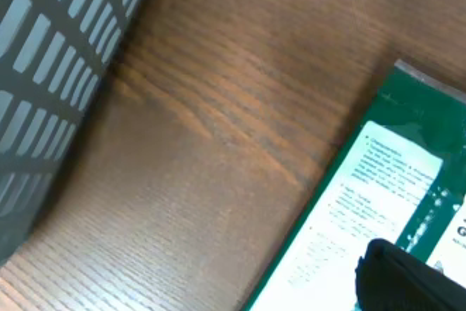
- How far to go forward till I'm level with the package seen at (448, 182)?
- 159 millimeters.
- Lateral offset, tool tip to the package seen at (448, 182)?
- 170 millimeters to the right.
